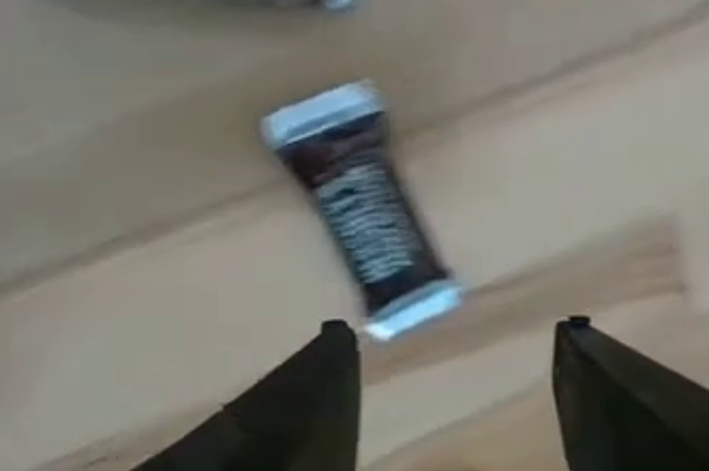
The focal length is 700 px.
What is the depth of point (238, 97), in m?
0.194
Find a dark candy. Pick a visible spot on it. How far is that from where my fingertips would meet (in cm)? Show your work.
Where the fingertips would meet: at (460, 351), depth ≈ 11.0 cm
Dark candy: at (356, 213), depth ≈ 19.6 cm
Ahead = object depth - fingertip depth = 19.6 - 11.0 = 8.6 cm
Right of the fingertips ≈ -2.1 cm
Down from the fingertips ≈ -2.4 cm
Straight-line distance = sqrt(ahead^2 + right^2 + down^2) = sqrt(8.6^2 + (-2.1)^2 + (-2.4)^2) = 9.2 cm
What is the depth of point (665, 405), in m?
0.076
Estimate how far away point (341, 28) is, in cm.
19.5
